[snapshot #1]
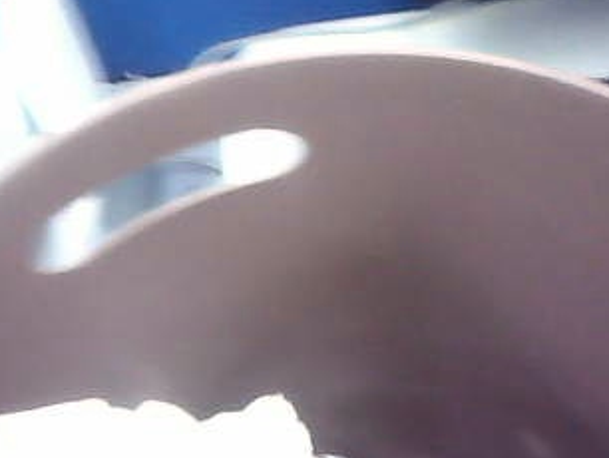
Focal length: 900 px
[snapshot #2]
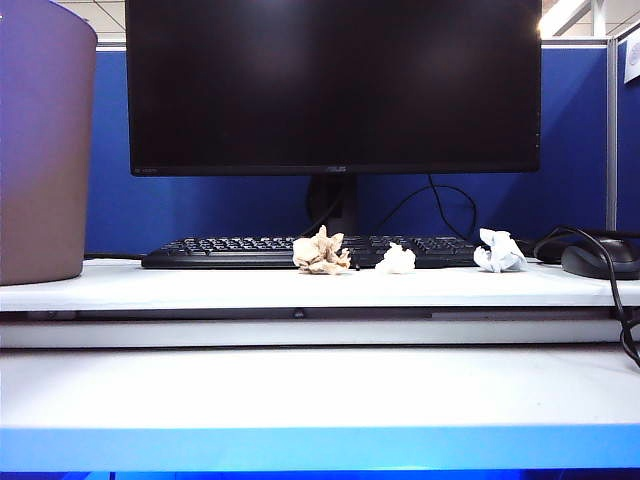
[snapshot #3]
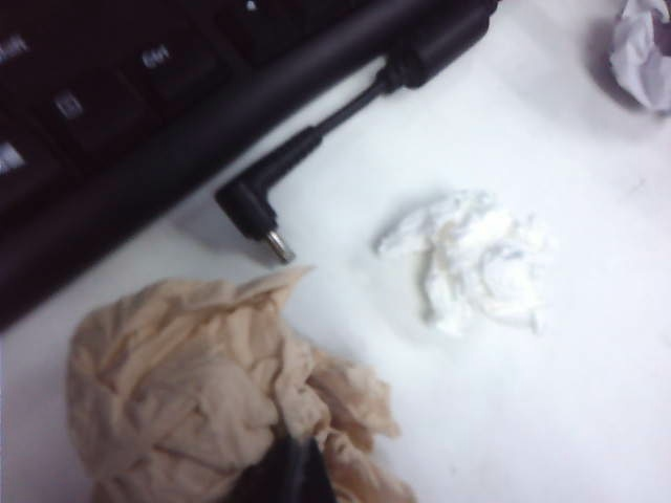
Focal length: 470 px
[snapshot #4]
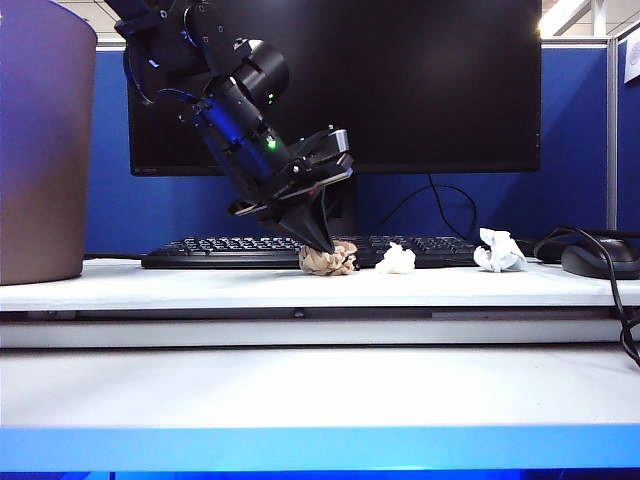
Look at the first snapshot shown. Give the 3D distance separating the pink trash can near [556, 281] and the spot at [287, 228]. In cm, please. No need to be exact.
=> Approx. 7 centimetres.
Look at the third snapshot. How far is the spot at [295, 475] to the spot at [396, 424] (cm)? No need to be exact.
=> Approx. 5 centimetres.
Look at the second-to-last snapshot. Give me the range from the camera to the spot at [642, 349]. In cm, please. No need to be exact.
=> Approx. 15 centimetres.
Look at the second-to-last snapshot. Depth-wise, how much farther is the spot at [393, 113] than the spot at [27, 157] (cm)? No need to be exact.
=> Approx. 5 centimetres.
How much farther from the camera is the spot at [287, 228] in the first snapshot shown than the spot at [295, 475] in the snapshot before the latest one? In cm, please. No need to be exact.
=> 16 centimetres.
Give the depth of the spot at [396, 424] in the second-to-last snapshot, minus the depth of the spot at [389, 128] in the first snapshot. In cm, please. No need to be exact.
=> -8 centimetres.
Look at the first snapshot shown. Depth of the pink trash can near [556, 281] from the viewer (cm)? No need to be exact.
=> Approx. 24 centimetres.
